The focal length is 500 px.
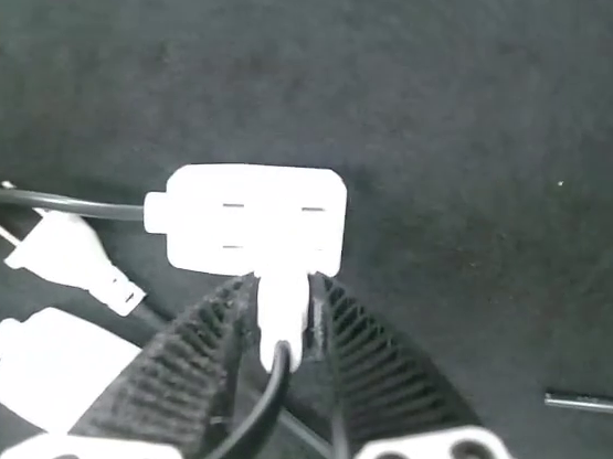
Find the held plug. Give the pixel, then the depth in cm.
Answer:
[283, 319], 12.2 cm

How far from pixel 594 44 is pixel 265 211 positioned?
0.357ft

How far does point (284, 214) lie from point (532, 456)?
129mm

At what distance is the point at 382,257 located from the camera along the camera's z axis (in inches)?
6.38

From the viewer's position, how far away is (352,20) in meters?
0.14

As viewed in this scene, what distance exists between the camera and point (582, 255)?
0.16 meters

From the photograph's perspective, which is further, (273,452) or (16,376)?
(273,452)

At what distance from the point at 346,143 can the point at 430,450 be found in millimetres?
97

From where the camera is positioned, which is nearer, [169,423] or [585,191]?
[169,423]

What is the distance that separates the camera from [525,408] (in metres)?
0.18

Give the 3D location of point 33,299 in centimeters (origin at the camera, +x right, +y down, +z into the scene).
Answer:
(-8.8, 2.3, 16.4)

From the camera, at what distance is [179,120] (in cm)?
15.1

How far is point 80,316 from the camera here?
0.17 meters

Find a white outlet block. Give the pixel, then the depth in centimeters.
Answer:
(252,220), 14.1 centimeters

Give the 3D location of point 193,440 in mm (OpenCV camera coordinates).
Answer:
(-18, 34, 81)

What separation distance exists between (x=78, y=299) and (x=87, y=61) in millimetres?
75

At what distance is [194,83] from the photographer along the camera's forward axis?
14.9cm

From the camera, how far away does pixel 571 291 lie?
0.546 feet

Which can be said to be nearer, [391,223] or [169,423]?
[169,423]
